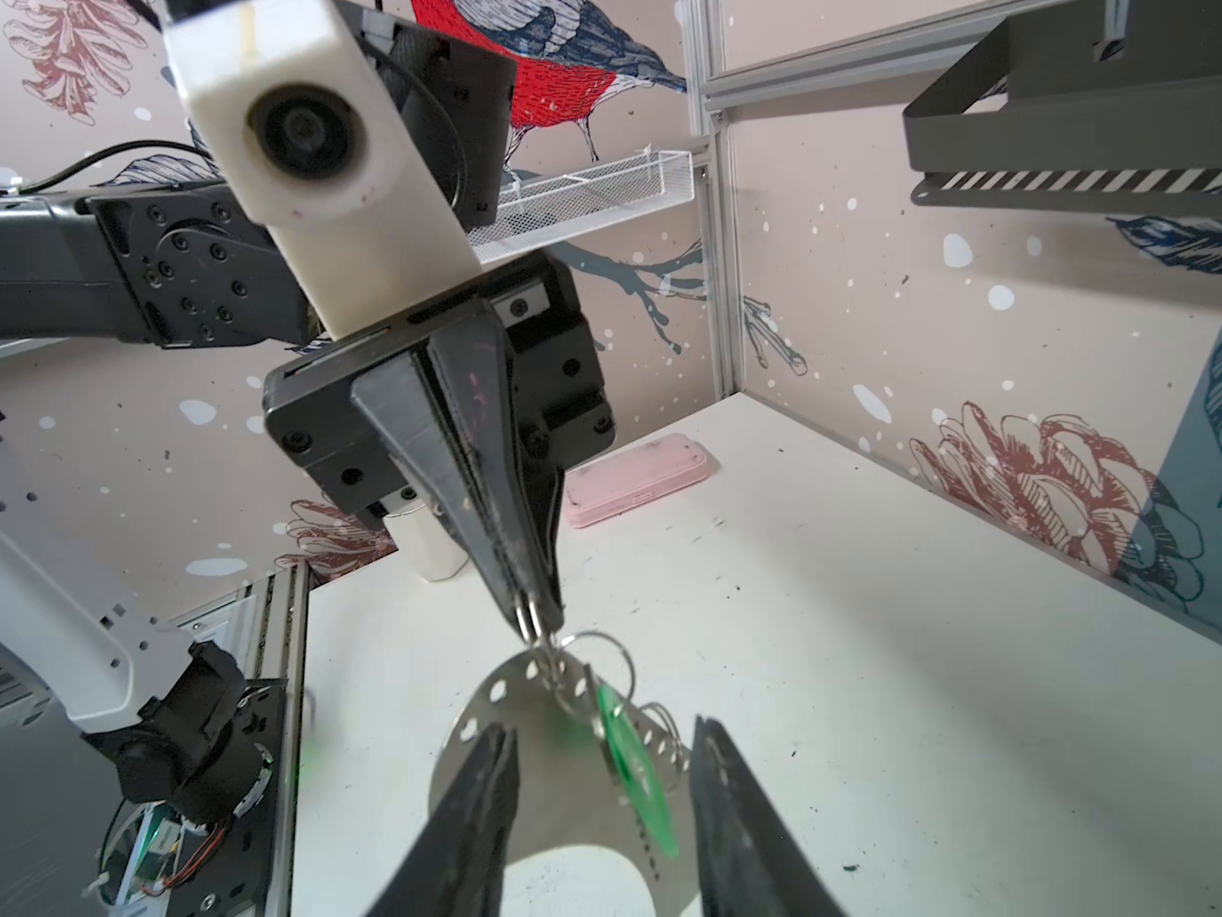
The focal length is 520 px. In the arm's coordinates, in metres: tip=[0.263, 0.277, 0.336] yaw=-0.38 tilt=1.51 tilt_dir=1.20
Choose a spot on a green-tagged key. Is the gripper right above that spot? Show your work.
Green-tagged key: at (622, 730)
Where the gripper would land: below the picture
Offset right in the picture ≈ 0.001 m
Offset up in the picture ≈ 0.012 m
Picture right, in the arm's axes = (cos(yaw), sin(yaw)) = (cos(-0.38), sin(-0.38)) = (0.929, -0.371)
Picture up, in the arm's axes = (-sin(yaw), cos(yaw)) = (0.371, 0.929)
Move = offset right · picture right + offset up · picture up = 0.001 · (0.929, -0.371) + 0.012 · (0.371, 0.929) = (0.005, 0.011) m
Goal = tip + move = (0.263, 0.277) + (0.005, 0.011) = (0.268, 0.288) m
Distance to move = √(0.005² + 0.011²) = 0.012 m
Lined up (within 0.02 m)? 0.012 < 0.02, so yes
